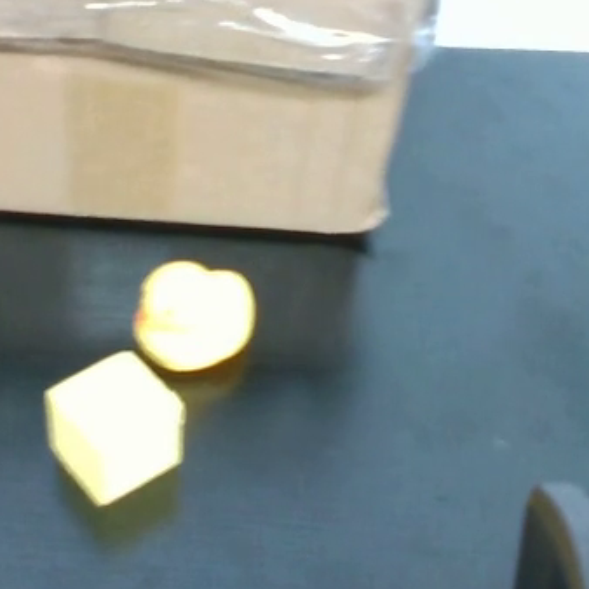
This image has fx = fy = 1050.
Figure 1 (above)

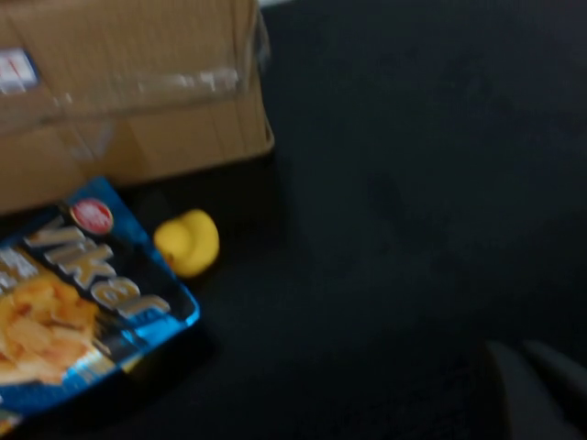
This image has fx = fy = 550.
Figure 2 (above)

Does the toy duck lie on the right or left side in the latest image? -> left
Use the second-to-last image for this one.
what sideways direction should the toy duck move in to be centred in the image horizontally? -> right
